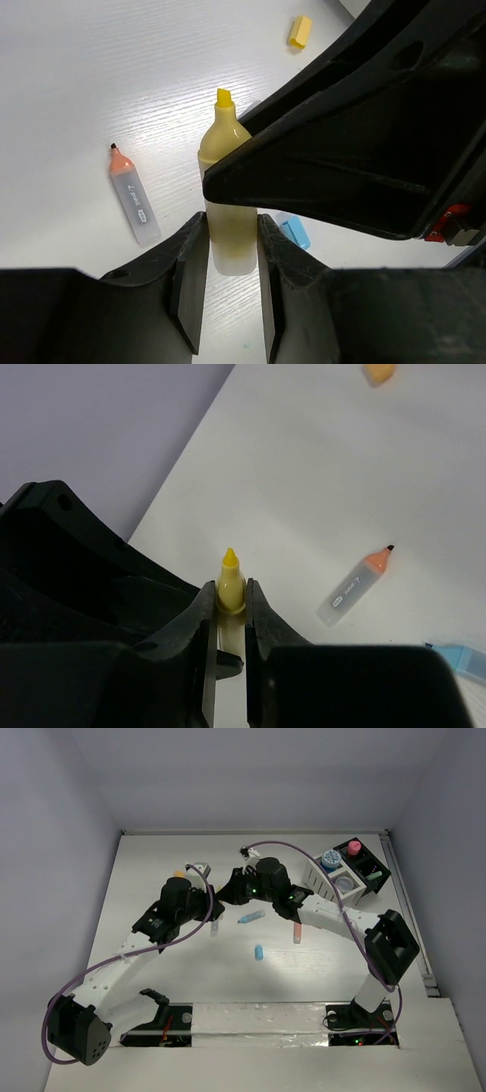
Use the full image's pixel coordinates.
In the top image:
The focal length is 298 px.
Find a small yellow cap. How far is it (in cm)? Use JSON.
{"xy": [299, 31], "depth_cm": 37.3}
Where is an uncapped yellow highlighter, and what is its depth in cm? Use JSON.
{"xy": [222, 137], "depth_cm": 10.6}
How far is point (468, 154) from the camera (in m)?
0.081
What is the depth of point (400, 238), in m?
0.107
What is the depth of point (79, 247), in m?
0.272
